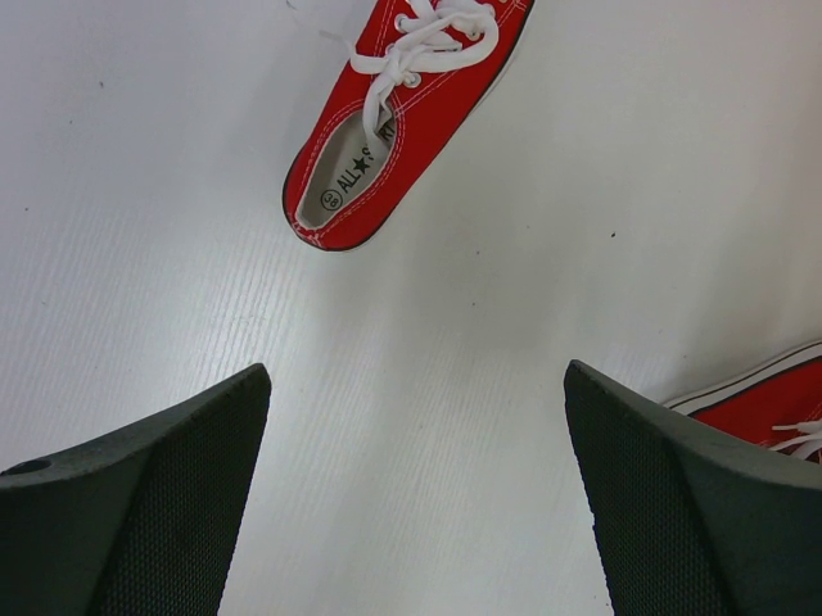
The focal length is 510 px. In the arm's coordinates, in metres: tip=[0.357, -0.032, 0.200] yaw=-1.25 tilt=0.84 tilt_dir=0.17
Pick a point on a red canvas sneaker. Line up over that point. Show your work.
Red canvas sneaker: at (768, 407)
Spot straight below the gripper: (368, 323)
Gap right in the image: about 0.270 m
Gap up in the image: about -0.060 m
Image right, in the arm's axes = (cos(yaw), sin(yaw)) = (cos(-1.25), sin(-1.25)) = (0.315, -0.949)
Image up, in the arm's axes = (-sin(yaw), cos(yaw)) = (0.949, 0.315)
Move = gap right * image right + gap up * image up = 0.270 * (0.315, -0.949) + (-0.060) * (0.949, 0.315) = (0.028, -0.275) m
New position = tip + move = (0.357, -0.032) + (0.028, -0.275) = (0.385, -0.307) m
Distance to move = sqrt(0.028^2 + (-0.275)^2) = 0.276 m
Lined up before moving (within 0.02 m)? 0.276 >= 0.02, so no
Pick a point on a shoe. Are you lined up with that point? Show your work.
Shoe: at (429, 57)
Spot straight below the gripper: (368, 323)
Gap right in the image: about 0.030 m
Gap up in the image: about 0.146 m
Image right, in the arm's axes = (cos(yaw), sin(yaw)) = (cos(-1.25), sin(-1.25)) = (0.315, -0.949)
Image up, in the arm's axes = (-sin(yaw), cos(yaw)) = (0.949, 0.315)
Move = gap right * image right + gap up * image up = 0.030 * (0.315, -0.949) + 0.146 * (0.949, 0.315) = (0.148, 0.018) m
New position = tip + move = (0.357, -0.032) + (0.148, 0.018) = (0.505, -0.014) m
Distance to move = sqrt(0.148^2 + 0.018^2) = 0.149 m
Lined up (within 0.02 m)? 0.149 >= 0.02, so no
